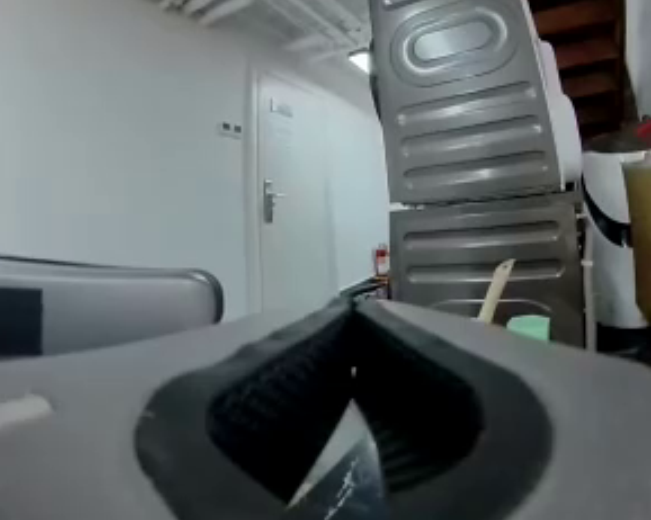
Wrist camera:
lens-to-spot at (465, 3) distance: 72.9 cm
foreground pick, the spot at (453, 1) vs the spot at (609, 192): the spot at (453, 1)
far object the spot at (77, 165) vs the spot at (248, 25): the spot at (248, 25)
